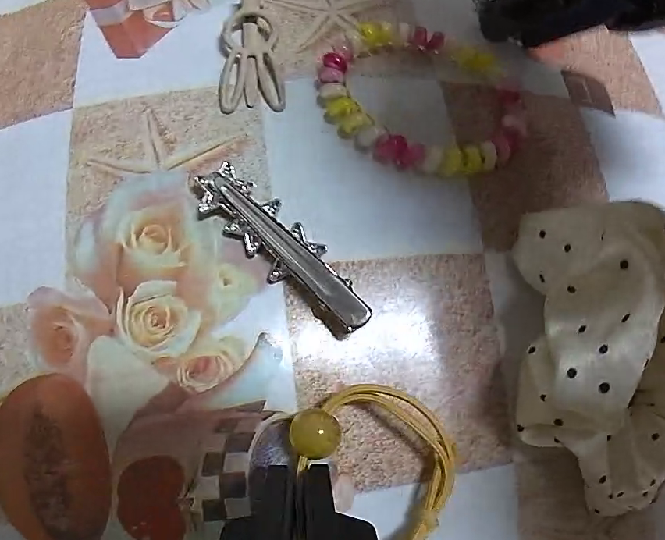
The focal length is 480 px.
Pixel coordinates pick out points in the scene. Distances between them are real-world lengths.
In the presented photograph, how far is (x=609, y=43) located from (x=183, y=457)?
267mm

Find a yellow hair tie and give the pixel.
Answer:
[439,455]

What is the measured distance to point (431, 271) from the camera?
0.150 meters

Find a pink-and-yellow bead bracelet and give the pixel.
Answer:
[421, 94]

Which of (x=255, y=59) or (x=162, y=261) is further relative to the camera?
(x=255, y=59)

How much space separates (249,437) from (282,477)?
2.7 centimetres

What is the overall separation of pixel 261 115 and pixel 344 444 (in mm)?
109

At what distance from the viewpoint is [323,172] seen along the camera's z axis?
153 mm

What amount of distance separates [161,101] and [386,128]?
7.7 cm

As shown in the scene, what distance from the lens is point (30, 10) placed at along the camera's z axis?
6.20 inches

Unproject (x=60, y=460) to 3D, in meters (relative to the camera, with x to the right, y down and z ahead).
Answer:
(-0.080, 0.054, 0.117)

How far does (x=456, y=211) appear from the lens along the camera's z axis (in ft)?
0.514

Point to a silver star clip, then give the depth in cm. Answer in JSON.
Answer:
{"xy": [281, 247], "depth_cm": 14.1}

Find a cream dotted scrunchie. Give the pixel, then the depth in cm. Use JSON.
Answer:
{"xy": [606, 351], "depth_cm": 11.7}

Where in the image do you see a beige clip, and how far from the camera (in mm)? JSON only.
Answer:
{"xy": [250, 58], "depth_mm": 161}

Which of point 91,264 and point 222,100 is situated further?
point 222,100

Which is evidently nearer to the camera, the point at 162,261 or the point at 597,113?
the point at 162,261

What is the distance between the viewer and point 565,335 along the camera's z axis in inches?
4.84

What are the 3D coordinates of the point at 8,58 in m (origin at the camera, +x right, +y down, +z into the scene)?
(-0.126, -0.093, 0.150)

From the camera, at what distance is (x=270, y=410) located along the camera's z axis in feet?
0.429

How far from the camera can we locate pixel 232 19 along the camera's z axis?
0.166 m

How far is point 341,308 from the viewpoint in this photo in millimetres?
138
